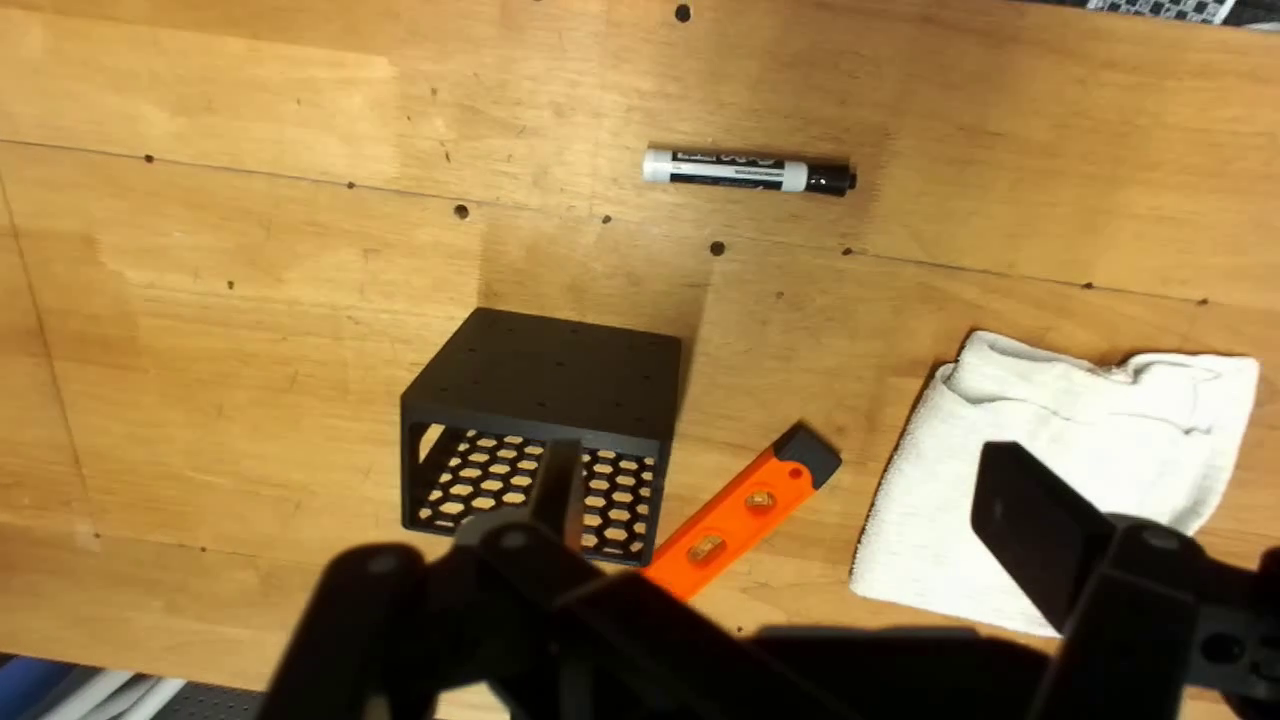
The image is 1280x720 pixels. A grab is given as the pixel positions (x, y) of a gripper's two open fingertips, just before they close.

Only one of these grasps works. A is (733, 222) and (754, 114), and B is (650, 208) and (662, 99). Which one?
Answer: A

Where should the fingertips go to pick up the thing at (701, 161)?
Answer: [[744, 203], [752, 136]]

